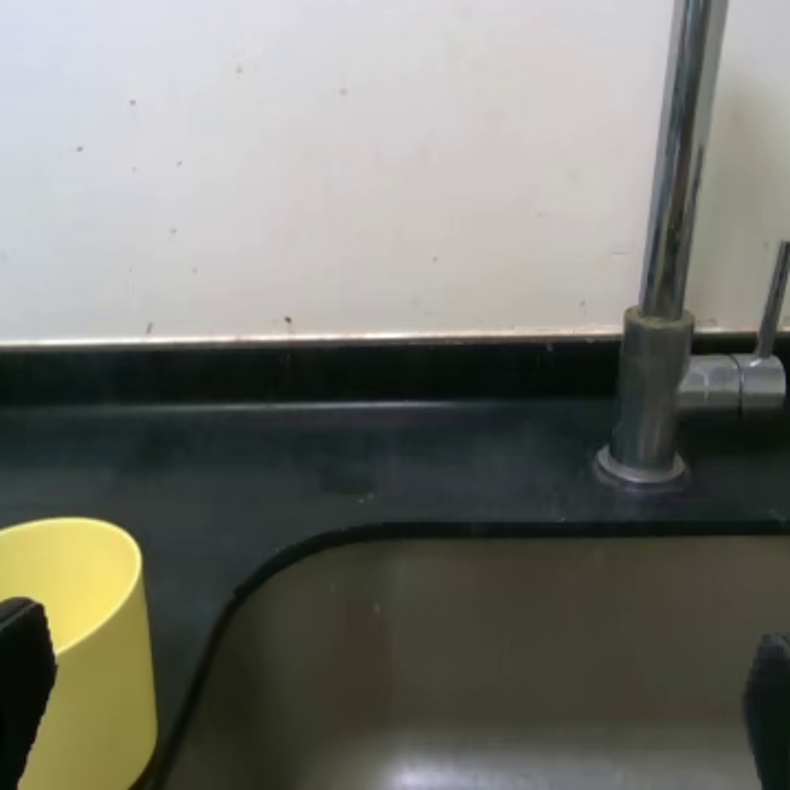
**Please report the distance between the fingertips and the yellow cup at (58, 560). Roughly is fine.**
209 mm.

**Which side of the fingers is the chrome faucet at (725, 382) on, and how far over? Roughly is fine.**
167 mm right.

**how far ahead along the gripper direction is the chrome faucet at (725, 382)
Roughly is fine.**
271 mm.

